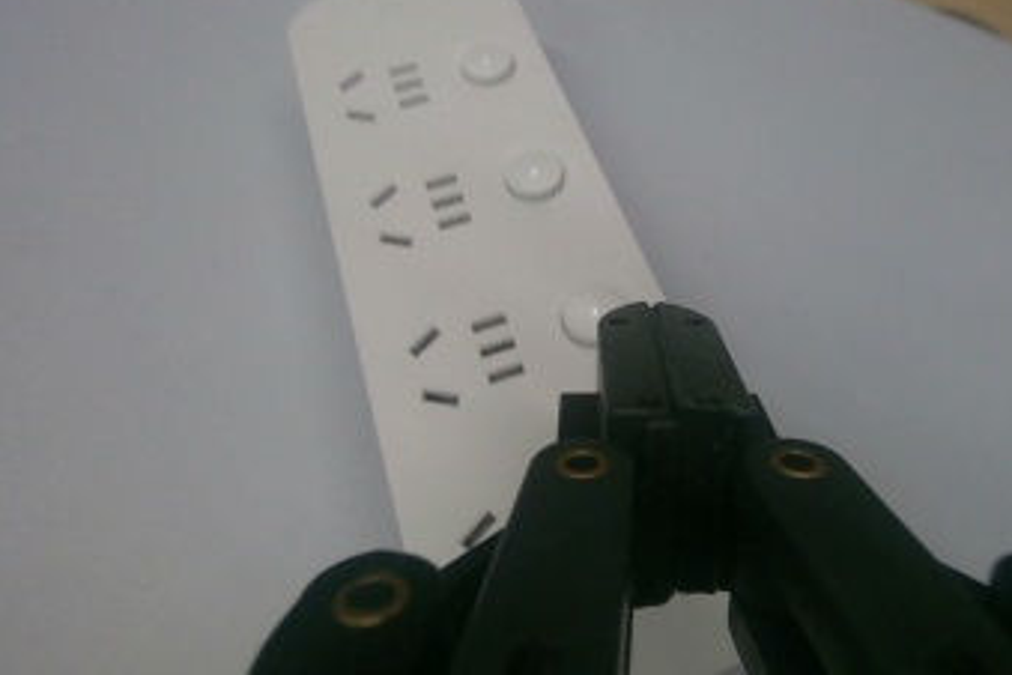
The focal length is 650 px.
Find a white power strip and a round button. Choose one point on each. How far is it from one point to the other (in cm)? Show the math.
White power strip: at (488, 249), depth ~ 15.0 cm
Round button: at (535, 171), depth ~ 16.0 cm
Gap in the image plane ~ 2.3 cm
Depth gap = 16.0 - 15.0 = 1.0 cm
Straight-line distance = sqrt(gap in the image plane**2 + depth gap**2) = sqrt(2.3**2 + 1.0**2) = 2.5 cm
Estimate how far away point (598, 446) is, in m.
0.073
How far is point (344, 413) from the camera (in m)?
0.163
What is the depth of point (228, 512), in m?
0.151
